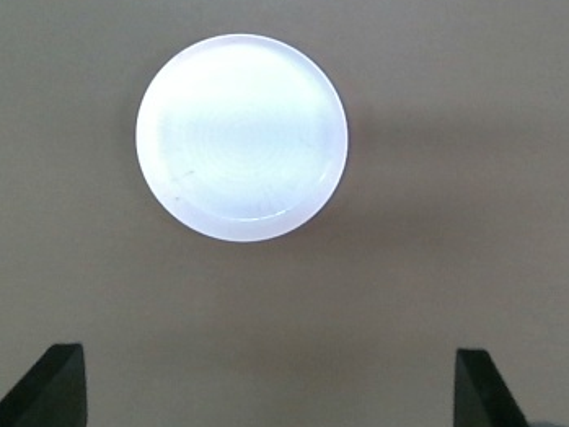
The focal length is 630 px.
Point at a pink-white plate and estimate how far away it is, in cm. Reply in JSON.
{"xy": [240, 139], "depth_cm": 55.9}
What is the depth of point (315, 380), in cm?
60.7
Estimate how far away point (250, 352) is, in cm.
60.2
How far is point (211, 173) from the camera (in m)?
0.565
